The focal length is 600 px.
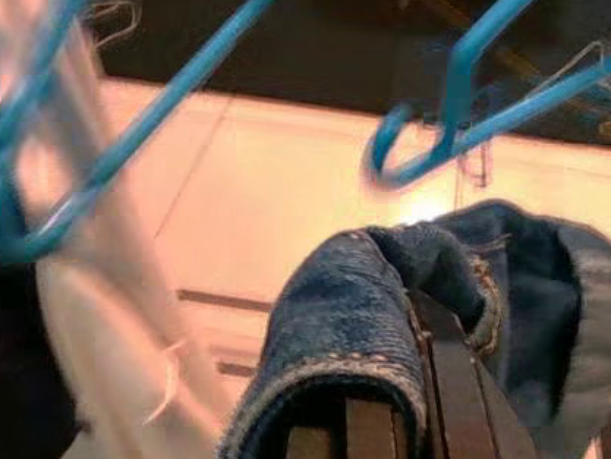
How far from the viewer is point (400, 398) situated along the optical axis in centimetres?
7.0

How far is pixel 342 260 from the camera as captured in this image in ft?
0.33

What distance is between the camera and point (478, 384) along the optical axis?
0.245 ft

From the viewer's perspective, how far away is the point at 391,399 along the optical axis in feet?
0.23

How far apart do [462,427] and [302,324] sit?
2.5cm

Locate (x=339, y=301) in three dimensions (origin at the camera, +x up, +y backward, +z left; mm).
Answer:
(-10, -87, -5)

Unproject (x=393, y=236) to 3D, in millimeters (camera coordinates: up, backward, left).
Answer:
(-1, -115, -17)

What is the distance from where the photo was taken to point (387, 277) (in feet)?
0.32

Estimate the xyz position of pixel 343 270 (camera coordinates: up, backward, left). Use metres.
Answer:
(-0.007, -0.096, -0.006)

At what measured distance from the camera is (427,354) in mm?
77

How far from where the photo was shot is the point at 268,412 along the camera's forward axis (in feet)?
0.23

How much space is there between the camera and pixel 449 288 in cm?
12.6

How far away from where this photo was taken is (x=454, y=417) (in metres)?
0.07
